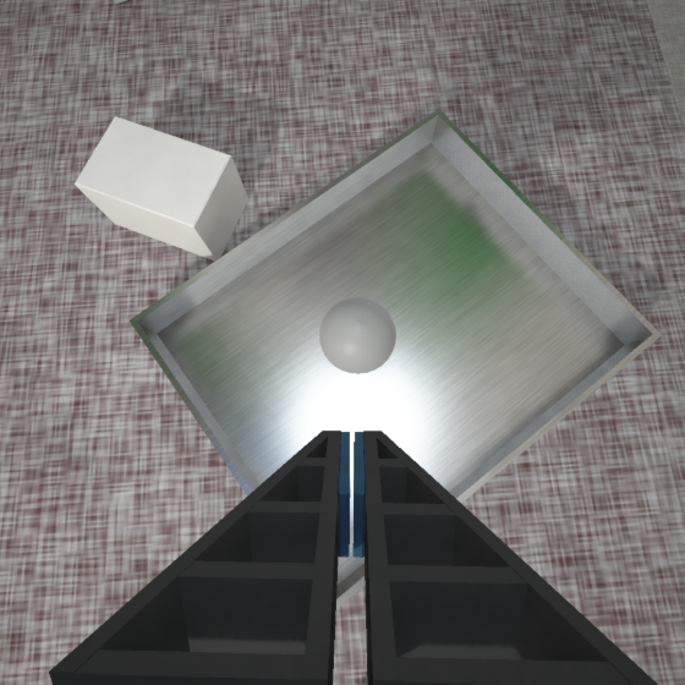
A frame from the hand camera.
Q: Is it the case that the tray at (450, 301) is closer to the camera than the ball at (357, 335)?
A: Nope.
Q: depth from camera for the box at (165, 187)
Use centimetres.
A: 23.4 centimetres.
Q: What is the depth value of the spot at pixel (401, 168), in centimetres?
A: 28.0 centimetres.
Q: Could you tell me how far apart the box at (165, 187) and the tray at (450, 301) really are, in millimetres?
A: 166 millimetres.
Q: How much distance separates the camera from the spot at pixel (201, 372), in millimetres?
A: 251 millimetres.
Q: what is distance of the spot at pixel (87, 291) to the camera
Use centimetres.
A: 26.8 centimetres.
